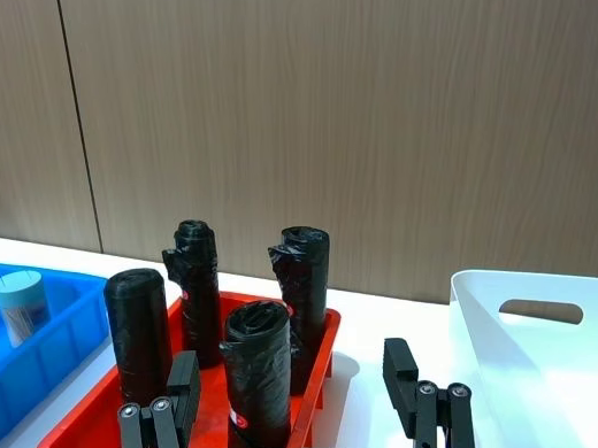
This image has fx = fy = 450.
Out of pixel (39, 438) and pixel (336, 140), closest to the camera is pixel (39, 438).
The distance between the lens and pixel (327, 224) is 0.626 m.
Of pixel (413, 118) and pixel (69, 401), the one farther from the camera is pixel (413, 118).
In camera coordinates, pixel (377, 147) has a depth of 0.567 m.
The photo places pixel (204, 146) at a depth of 0.632 m.
